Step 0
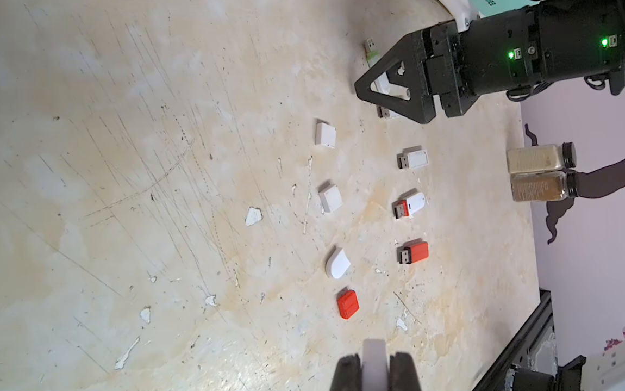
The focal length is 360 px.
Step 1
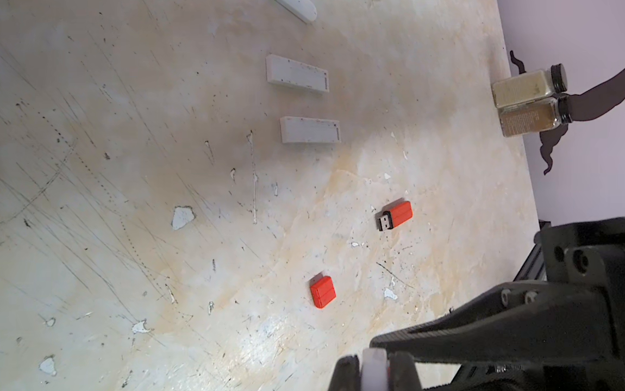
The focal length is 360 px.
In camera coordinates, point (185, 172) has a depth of twenty-two centimetres.
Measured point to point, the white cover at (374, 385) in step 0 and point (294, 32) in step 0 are twenty-six centimetres apart.
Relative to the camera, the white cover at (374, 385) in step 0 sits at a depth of eight centimetres.
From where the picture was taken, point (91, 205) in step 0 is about twenty centimetres away.
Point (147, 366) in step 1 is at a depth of twenty-one centimetres.
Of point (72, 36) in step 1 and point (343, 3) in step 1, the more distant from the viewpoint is point (343, 3) in step 1.
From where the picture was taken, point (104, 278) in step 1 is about twenty centimetres away.
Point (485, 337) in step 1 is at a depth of twelve centimetres.
